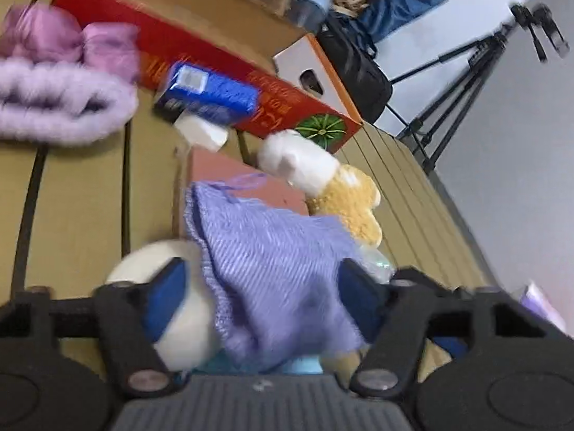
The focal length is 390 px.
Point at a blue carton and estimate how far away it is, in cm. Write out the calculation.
Pixel: (209, 94)
Edge pixels: (161, 86), (253, 114)
Size in pixels = sqrt((253 - 161)^2 + (114 - 86)^2) = 96 px
Physical size ≈ 7.7 cm
Distance = focal length * physical size / size in pixels = 390 * 7.7 / 96 = 31.3 cm
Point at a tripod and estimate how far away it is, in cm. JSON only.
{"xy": [476, 72], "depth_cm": 105.7}
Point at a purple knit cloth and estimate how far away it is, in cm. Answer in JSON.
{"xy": [272, 267], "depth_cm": 15.3}
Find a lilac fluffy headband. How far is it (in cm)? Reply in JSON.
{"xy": [52, 98], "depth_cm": 19.2}
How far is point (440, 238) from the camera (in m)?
0.554
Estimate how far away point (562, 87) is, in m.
1.818
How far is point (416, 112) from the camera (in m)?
1.511
